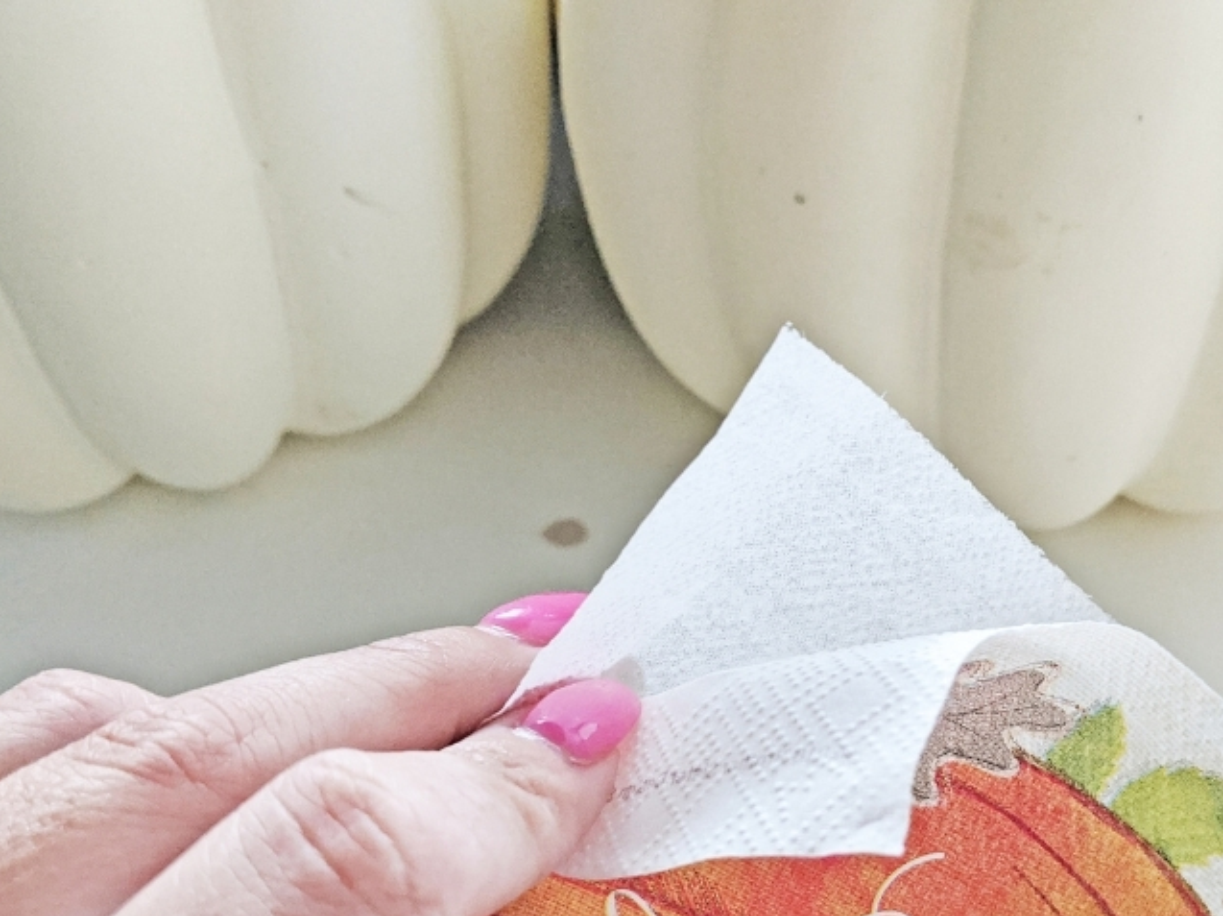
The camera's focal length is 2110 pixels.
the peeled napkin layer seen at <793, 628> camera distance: 261 mm.
